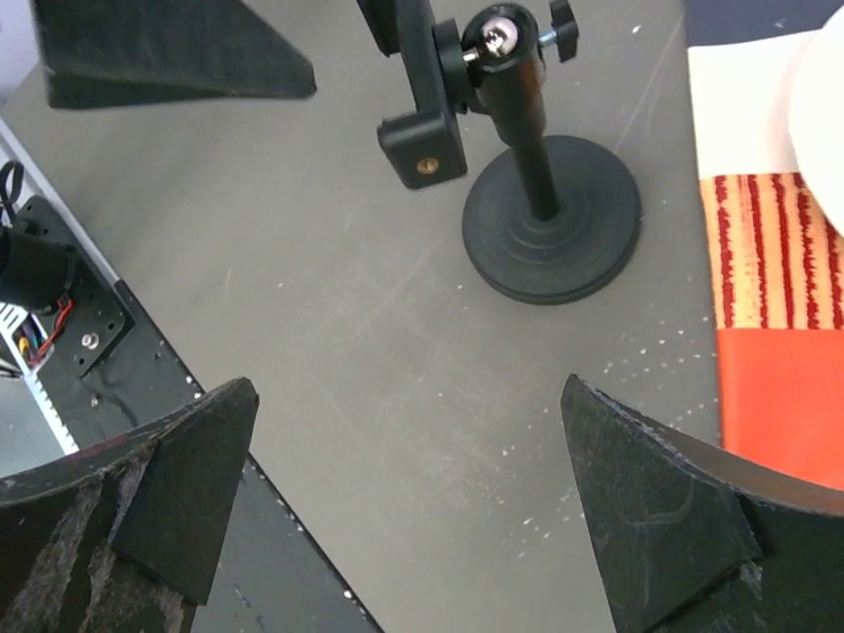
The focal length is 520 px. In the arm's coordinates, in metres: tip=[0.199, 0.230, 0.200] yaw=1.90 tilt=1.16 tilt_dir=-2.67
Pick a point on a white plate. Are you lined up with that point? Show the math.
White plate: at (815, 112)
Where the gripper would land if it went straight down: (506, 429)
Error right in the picture: about 0.174 m
Error up in the picture: about 0.155 m
Picture right, in the arm's axes = (cos(yaw), sin(yaw)) = (cos(1.90), sin(1.90)) = (-0.323, 0.946)
Picture up, in the arm's axes = (-sin(yaw), cos(yaw)) = (-0.946, -0.323)
Move = error right * picture right + error up * picture up = 0.174 * (-0.323, 0.946) + 0.155 * (-0.946, -0.323) = (-0.203, 0.115) m
Goal = tip + move = (0.199, 0.230) + (-0.203, 0.115) = (-0.004, 0.345) m
Length of the move = sqrt((-0.203)^2 + 0.115^2) = 0.233 m
Lined up (within 0.02 m)? 0.233 >= 0.02, so no
